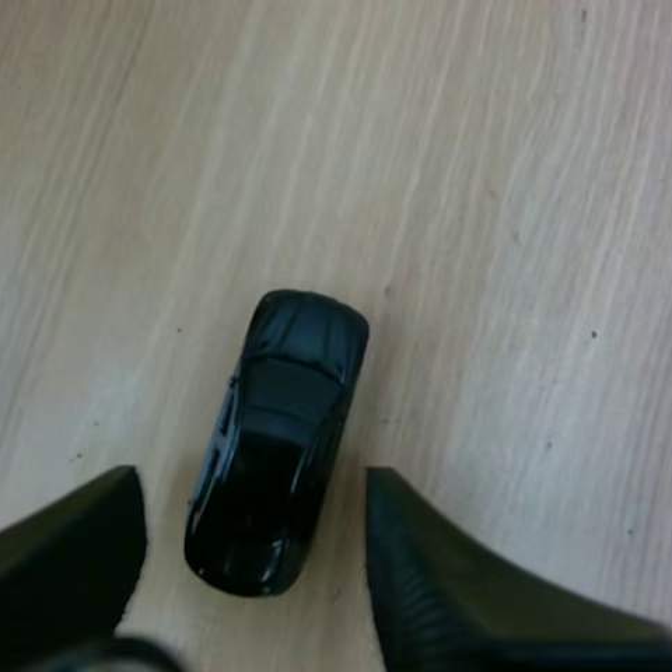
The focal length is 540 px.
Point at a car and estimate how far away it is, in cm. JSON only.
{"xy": [254, 504], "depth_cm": 11.3}
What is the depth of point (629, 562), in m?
0.132
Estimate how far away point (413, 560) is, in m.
0.084
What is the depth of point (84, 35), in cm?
14.9
